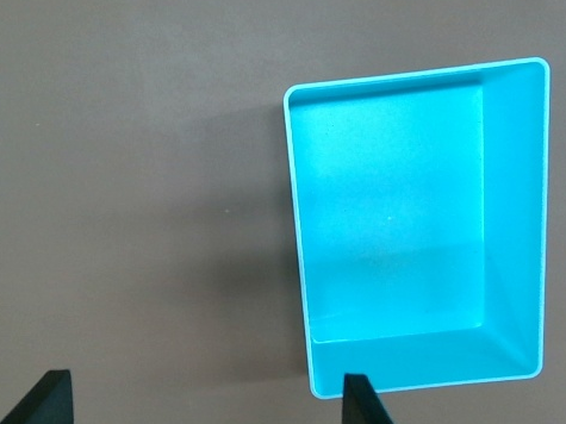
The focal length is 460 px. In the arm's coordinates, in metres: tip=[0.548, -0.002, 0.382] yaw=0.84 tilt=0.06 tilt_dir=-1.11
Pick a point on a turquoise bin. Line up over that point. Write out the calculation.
Turquoise bin: pixel (418, 168)
Spot straight below the gripper: (237, 211)
Offset right in the picture ≈ 0.209 m
Offset up in the picture ≈ 0.049 m
Picture right, in the arm's axes = (cos(yaw), sin(yaw)) = (cos(0.84), sin(0.84)) = (0.667, 0.745)
Picture up, in the arm's axes = (-sin(yaw), cos(yaw)) = (-0.745, 0.667)
Move = offset right × picture right + offset up × picture up = 0.209 × (0.667, 0.745) + 0.049 × (-0.745, 0.667) = (0.103, 0.188) m
Goal = tip + move = (0.548, -0.002) + (0.103, 0.188) = (0.651, 0.186) m
Length of the move = √(0.103² + 0.188²) = 0.214 m
Lined up already (within 0.02 m)? 0.214 ≥ 0.02, so no
